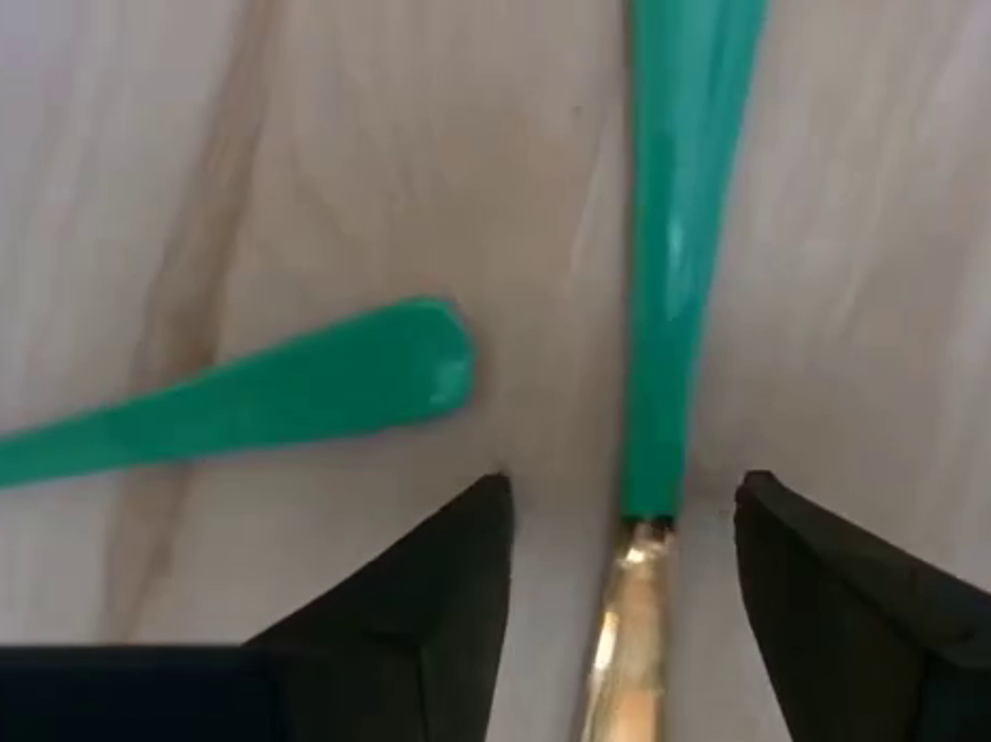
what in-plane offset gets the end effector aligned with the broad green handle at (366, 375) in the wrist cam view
0.039 meters left, 0.021 meters up

